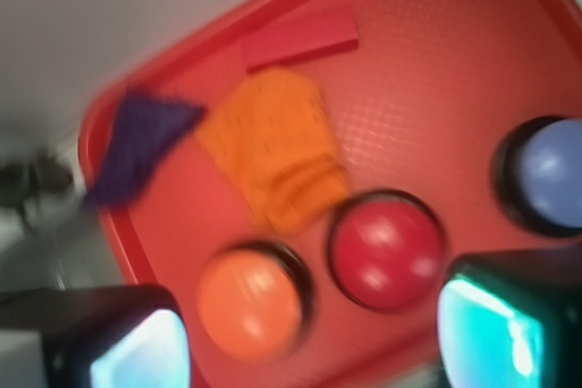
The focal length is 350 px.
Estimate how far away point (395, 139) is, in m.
0.27
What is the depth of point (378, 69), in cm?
28.0
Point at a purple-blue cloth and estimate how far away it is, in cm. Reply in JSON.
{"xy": [137, 147], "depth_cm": 30.4}
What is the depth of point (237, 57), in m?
0.30
